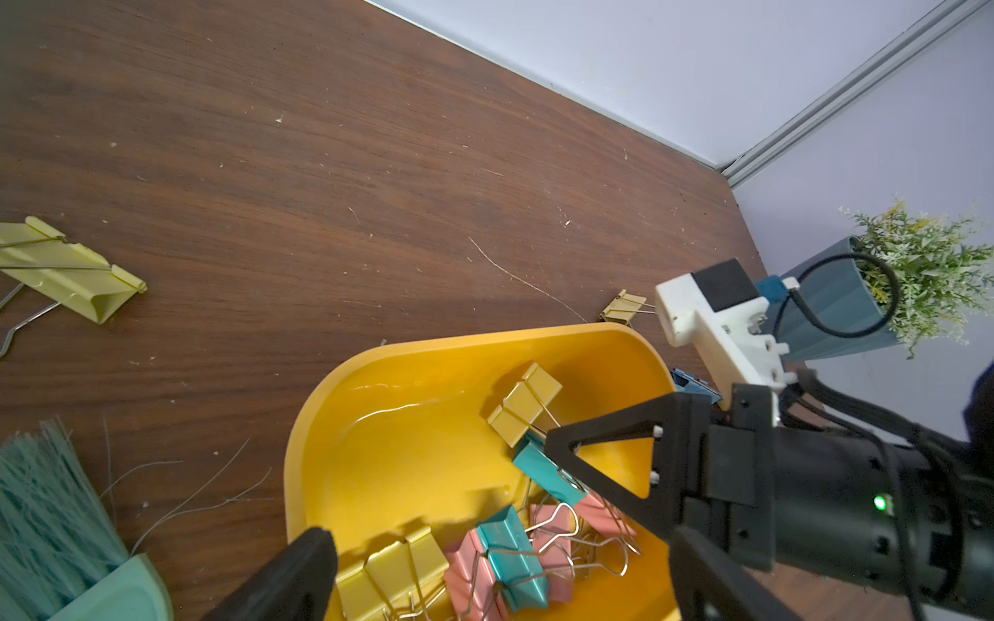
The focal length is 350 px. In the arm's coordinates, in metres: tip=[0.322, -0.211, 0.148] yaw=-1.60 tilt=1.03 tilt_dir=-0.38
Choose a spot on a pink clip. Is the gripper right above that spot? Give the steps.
Pink clip: pixel (464, 557)
Going straight down, the gripper lands at: (386, 527)
Gap right in the image ≈ 0.040 m
Gap up in the image ≈ -0.015 m
Image right, in the arm's axes = (cos(yaw), sin(yaw)) = (cos(-1.60), sin(-1.60)) = (-0.029, -1.000)
Image up, in the arm's axes = (-sin(yaw), cos(yaw)) = (1.000, -0.029)
Move = gap right * image right + gap up * image up = 0.040 * (-0.029, -1.000) + (-0.015) * (1.000, -0.029) = (-0.016, -0.040) m
Goal = tip + move = (0.322, -0.211) + (-0.016, -0.040) = (0.306, -0.251) m
Distance to move = sqrt((-0.016)^2 + (-0.040)^2) = 0.043 m
Lined up (within 0.02 m)? 0.043 >= 0.02, so no
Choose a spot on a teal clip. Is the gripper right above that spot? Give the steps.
Teal clip: pixel (519, 570)
Going straight down, the gripper lands at: (386, 527)
Gap right in the image ≈ 0.072 m
Gap up in the image ≈ -0.021 m
Image right, in the arm's axes = (cos(yaw), sin(yaw)) = (cos(-1.60), sin(-1.60)) = (-0.029, -1.000)
Image up, in the arm's axes = (-sin(yaw), cos(yaw)) = (1.000, -0.029)
Move = gap right * image right + gap up * image up = 0.072 * (-0.029, -1.000) + (-0.021) * (1.000, -0.029) = (-0.023, -0.071) m
Goal = tip + move = (0.322, -0.211) + (-0.023, -0.071) = (0.299, -0.282) m
Distance to move = sqrt((-0.023)^2 + (-0.071)^2) = 0.075 m
Lined up (within 0.02 m)? 0.075 >= 0.02, so no
